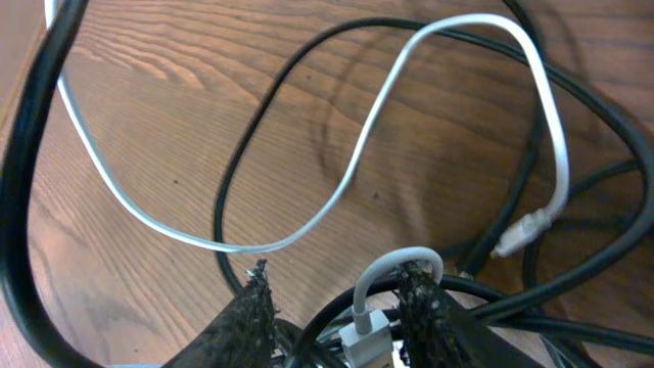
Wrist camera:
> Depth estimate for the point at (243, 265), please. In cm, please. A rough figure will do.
The point at (243, 265) sits about 21 centimeters away.
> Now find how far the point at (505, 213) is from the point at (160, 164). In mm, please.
Around 262 millimeters.
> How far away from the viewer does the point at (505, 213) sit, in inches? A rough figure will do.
Close to 6 inches.
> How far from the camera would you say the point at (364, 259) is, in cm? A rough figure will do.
The point at (364, 259) sits about 17 centimeters away.
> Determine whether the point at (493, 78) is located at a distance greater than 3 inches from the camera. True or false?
True.
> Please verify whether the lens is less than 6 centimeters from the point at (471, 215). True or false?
False.
